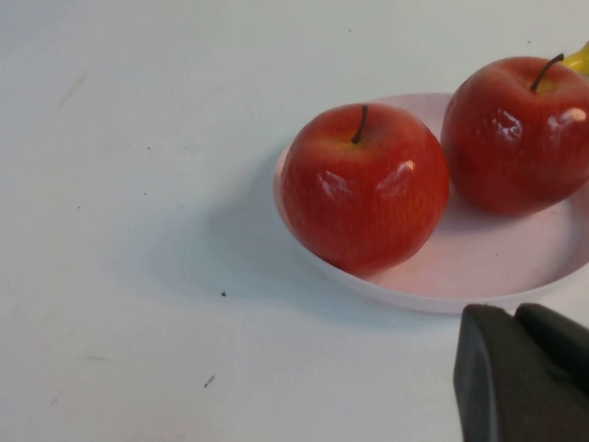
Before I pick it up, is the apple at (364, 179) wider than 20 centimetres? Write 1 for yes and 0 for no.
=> 0
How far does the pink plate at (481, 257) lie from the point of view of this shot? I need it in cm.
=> 29.1 centimetres
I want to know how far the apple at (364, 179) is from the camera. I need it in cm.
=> 23.7 centimetres
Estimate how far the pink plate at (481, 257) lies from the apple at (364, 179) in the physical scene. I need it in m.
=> 0.094 metres
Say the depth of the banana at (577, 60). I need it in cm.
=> 40.9 centimetres
